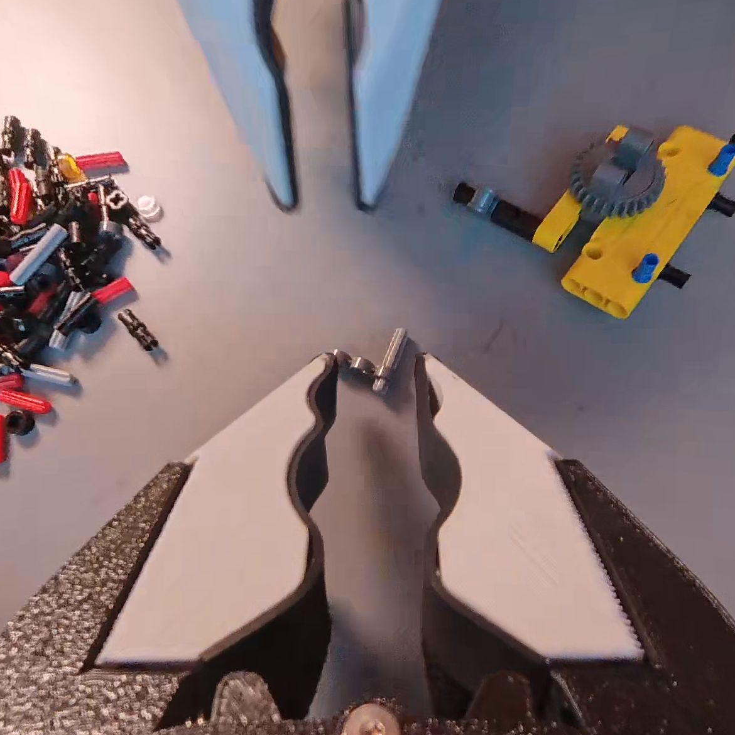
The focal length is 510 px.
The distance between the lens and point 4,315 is 7 in.
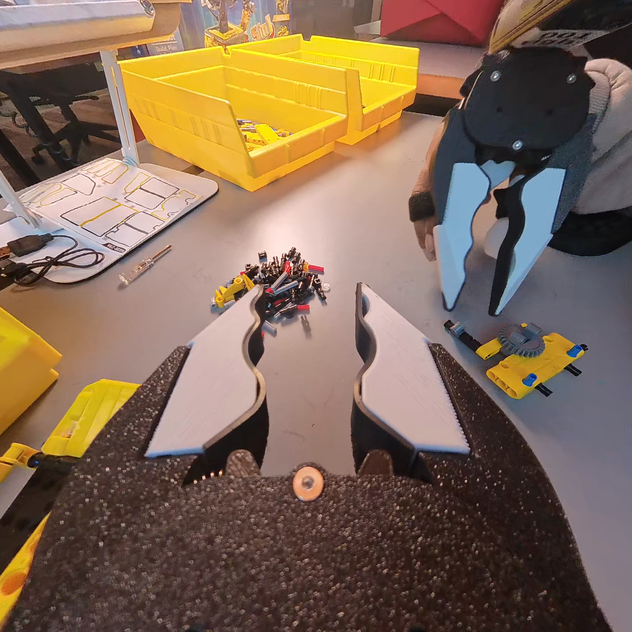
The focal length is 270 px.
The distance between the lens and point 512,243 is 7 in.
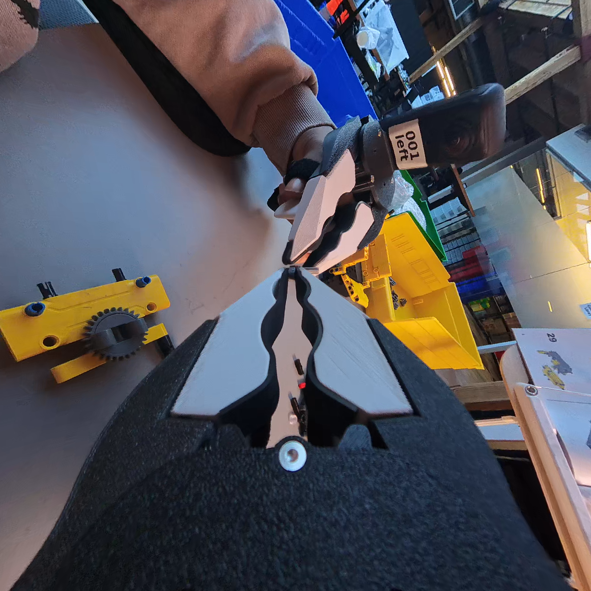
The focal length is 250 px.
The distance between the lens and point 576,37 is 131 in.
